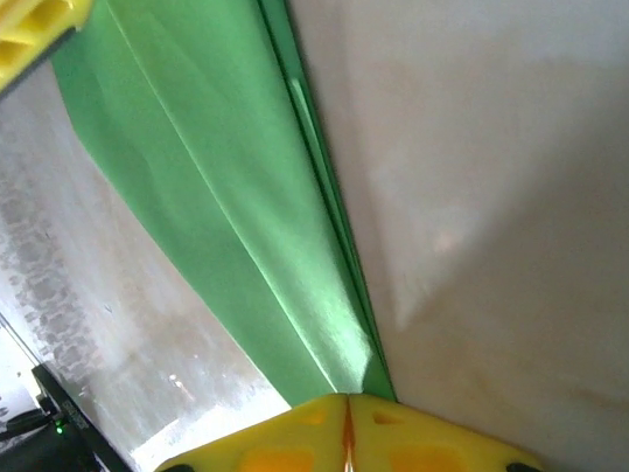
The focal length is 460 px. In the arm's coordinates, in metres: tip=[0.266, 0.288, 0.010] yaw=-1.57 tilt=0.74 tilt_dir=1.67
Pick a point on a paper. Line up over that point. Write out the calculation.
Paper: at (224, 193)
Spot straight below the gripper: (358, 413)
Error right in the image ≈ -0.034 m
Error up in the image ≈ 0.040 m
Image right, in the arm's axes = (cos(yaw), sin(yaw)) = (cos(-1.57), sin(-1.57)) = (0.001, -1.000)
Image up, in the arm's axes = (-sin(yaw), cos(yaw)) = (1.000, 0.001)
Move = error right × image right + error up × image up = -0.034 × (0.001, -1.000) + 0.040 × (1.000, 0.001) = (0.040, 0.034) m
New position = tip + move = (0.266, 0.288) + (0.040, 0.034) = (0.306, 0.322) m
Length of the move = √(0.040² + 0.034²) = 0.052 m
Lined up before the move (within 0.02 m)? 0.052 ≥ 0.02, so no
